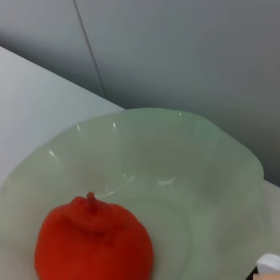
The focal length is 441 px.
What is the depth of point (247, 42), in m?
0.365
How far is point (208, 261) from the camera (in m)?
0.343
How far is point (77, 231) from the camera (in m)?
0.312
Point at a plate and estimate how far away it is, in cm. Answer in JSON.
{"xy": [189, 148], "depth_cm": 39.0}
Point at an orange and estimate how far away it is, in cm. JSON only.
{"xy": [94, 247], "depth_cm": 30.6}
